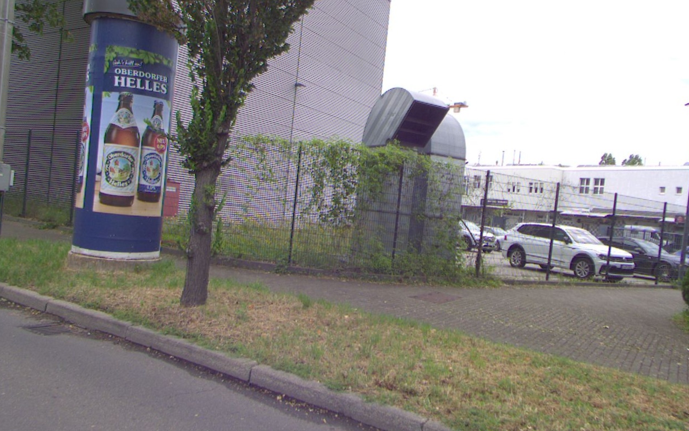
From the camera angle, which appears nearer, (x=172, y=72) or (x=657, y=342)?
(x=657, y=342)

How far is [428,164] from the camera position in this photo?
11728mm

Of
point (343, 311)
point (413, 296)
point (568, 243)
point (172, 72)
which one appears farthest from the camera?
point (568, 243)

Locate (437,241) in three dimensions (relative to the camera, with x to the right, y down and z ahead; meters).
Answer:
(2.17, 0.59, 12.46)

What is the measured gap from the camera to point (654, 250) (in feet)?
53.9

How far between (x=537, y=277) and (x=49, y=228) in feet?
46.2

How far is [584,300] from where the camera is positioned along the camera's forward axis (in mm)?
12161

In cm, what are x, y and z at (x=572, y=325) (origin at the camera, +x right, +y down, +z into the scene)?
(385, 179, 898)

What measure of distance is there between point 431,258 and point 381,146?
287 centimetres

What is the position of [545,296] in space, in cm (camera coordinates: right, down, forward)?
(463, 179, 1224)

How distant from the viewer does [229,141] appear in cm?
674

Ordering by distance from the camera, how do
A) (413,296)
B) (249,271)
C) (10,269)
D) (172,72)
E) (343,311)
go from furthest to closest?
(249,271) > (413,296) > (172,72) > (10,269) > (343,311)

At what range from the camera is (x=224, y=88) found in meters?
6.44

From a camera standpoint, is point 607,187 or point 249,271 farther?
point 607,187

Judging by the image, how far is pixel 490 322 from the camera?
8452 millimetres

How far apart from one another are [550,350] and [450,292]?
14.5ft

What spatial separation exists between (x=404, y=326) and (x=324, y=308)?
118 cm

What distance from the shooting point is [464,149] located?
14122 mm

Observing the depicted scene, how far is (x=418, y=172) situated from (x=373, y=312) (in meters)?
4.64

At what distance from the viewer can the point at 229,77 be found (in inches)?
258

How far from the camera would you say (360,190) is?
11576 millimetres

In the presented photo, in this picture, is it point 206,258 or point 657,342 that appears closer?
point 206,258

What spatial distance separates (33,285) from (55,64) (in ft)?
54.3
